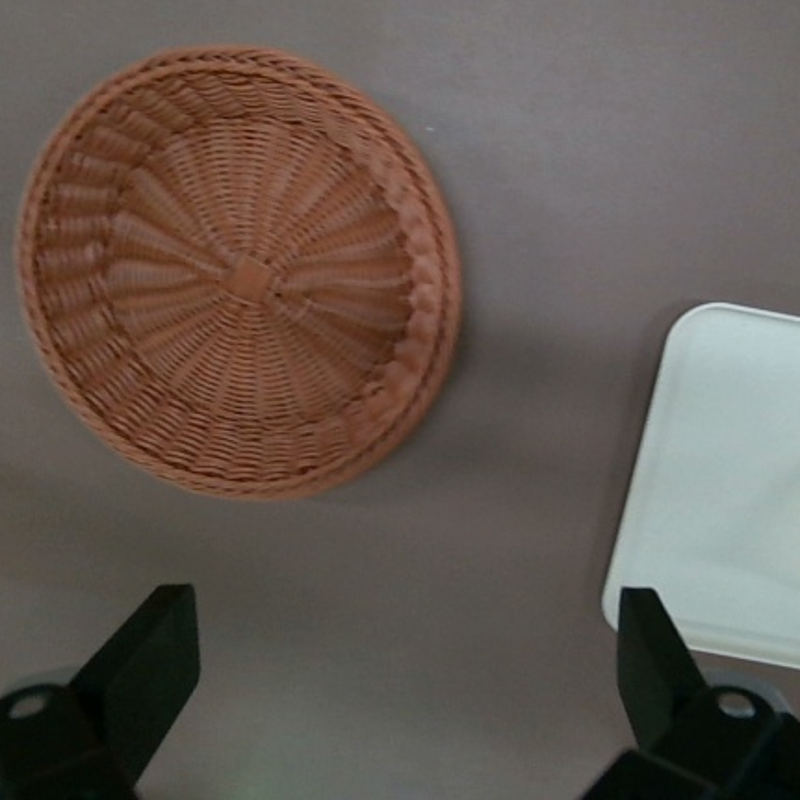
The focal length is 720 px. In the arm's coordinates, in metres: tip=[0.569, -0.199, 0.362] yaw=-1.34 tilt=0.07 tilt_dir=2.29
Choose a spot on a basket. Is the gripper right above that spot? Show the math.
Basket: pixel (240, 271)
Going straight down, the gripper lands at: (479, 337)
Error right in the picture ≈ -0.165 m
Error up in the picture ≈ 0.048 m
Picture right, in the arm's axes = (cos(yaw), sin(yaw)) = (cos(-1.34), sin(-1.34)) = (0.229, -0.973)
Picture up, in the arm's axes = (-sin(yaw), cos(yaw)) = (0.973, 0.229)
Move = error right × picture right + error up × picture up = -0.165 × (0.229, -0.973) + 0.048 × (0.973, 0.229) = (0.009, 0.172) m
Goal = tip + move = (0.569, -0.199) + (0.009, 0.172) = (0.578, -0.027) m
Length of the move = √(0.009² + 0.172²) = 0.172 m
Lined up (within 0.02 m)? 0.172 ≥ 0.02, so no
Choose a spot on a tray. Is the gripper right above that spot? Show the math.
Tray: pixel (741, 448)
Going straight down, the gripper lands at: (479, 337)
Error right in the picture ≈ 0.190 m
Error up in the picture ≈ -0.083 m
Picture right, in the arm's axes = (cos(yaw), sin(yaw)) = (cos(-1.34), sin(-1.34)) = (0.229, -0.973)
Picture up, in the arm's axes = (-sin(yaw), cos(yaw)) = (0.973, 0.229)
Move = error right × picture right + error up × picture up = 0.190 × (0.229, -0.973) + (-0.083) × (0.973, 0.229) = (-0.037, -0.204) m
Goal = tip + move = (0.569, -0.199) + (-0.037, -0.204) = (0.532, -0.403) m
Length of the move = √((-0.037)² + (-0.204)²) = 0.207 m
Lined up (within 0.02 m)? 0.207 ≥ 0.02, so no
